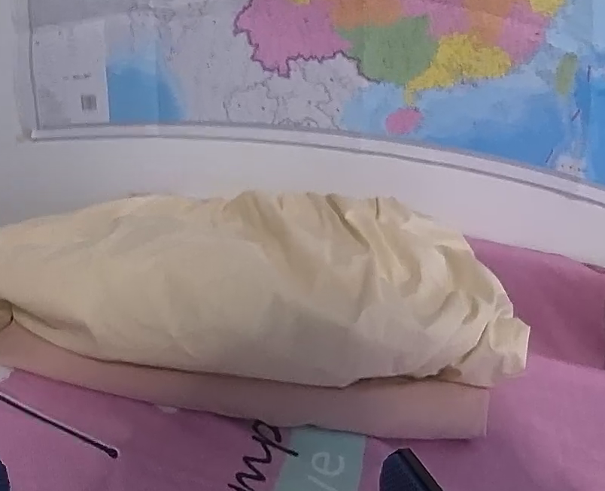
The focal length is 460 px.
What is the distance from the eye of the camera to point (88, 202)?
59.5 cm

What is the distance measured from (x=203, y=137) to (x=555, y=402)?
0.450 meters

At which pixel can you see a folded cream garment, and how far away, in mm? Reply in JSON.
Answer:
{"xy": [232, 293], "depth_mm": 271}

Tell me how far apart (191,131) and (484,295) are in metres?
0.370

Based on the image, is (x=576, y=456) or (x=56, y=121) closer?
(x=576, y=456)

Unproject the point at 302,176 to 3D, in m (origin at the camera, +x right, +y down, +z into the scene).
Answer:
(0.001, -0.077, 0.516)

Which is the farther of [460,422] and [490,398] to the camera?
[490,398]

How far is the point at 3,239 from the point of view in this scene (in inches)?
13.52

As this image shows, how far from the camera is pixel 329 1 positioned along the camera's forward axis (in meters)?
0.435

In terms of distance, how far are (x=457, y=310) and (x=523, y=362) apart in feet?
0.192

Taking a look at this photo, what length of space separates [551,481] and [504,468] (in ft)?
0.125

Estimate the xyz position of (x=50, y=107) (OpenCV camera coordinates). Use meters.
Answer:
(-0.329, -0.204, 0.552)

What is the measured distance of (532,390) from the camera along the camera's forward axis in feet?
1.116

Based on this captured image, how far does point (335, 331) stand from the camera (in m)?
0.256

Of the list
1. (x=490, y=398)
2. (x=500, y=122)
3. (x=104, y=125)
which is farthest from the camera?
(x=104, y=125)

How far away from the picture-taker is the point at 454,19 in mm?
413

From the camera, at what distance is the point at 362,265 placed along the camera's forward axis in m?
0.307

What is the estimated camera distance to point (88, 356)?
0.281 m
